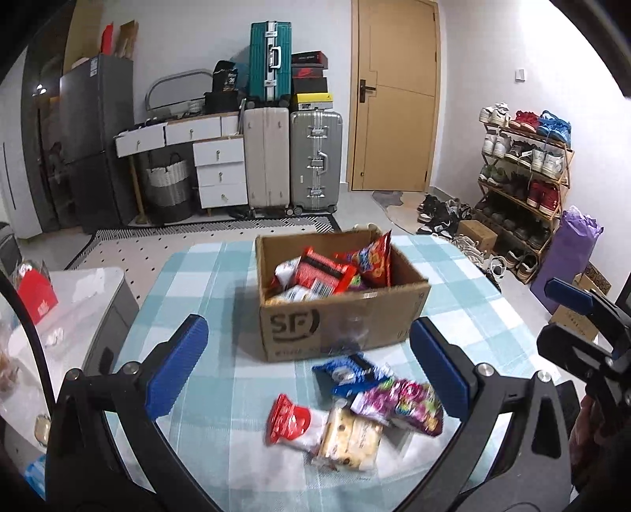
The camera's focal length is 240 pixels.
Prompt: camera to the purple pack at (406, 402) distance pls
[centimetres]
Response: 21.5 centimetres

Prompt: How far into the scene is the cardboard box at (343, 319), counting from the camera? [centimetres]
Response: 28.5 centimetres

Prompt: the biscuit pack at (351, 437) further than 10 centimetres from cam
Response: Yes

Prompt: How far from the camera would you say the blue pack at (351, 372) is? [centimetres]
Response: 26.5 centimetres

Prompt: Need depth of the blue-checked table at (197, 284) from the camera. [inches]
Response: 18.0 inches

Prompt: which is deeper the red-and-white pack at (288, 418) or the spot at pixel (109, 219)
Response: The spot at pixel (109, 219)

